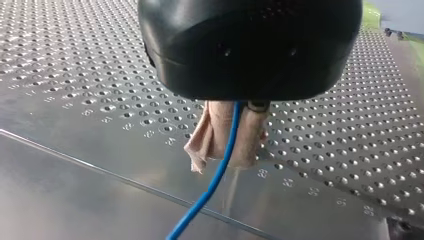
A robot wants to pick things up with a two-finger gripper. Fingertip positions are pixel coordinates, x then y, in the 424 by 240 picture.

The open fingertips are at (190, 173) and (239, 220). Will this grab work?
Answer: Yes

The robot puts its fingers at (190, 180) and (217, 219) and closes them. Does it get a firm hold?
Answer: Yes

